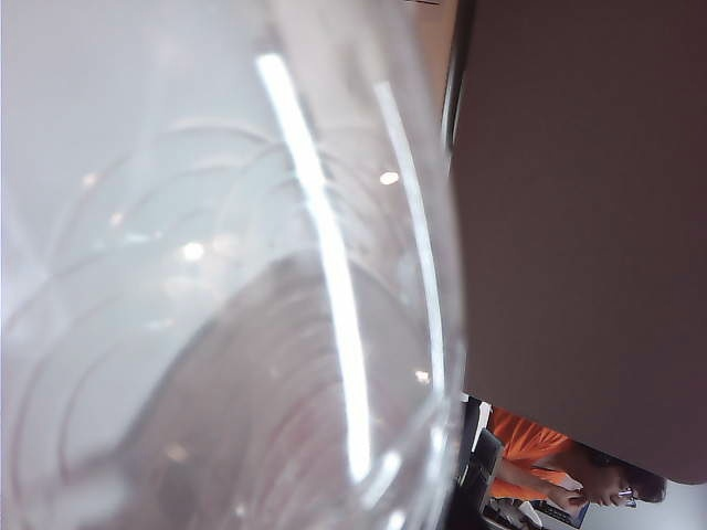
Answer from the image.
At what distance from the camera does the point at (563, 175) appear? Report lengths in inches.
18.2 inches
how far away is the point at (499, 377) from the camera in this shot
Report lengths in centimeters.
58.2 centimeters
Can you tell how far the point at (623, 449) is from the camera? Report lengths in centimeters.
52.5 centimeters
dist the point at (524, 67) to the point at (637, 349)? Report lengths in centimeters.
28.4 centimeters
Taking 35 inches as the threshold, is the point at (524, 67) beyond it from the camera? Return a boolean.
false
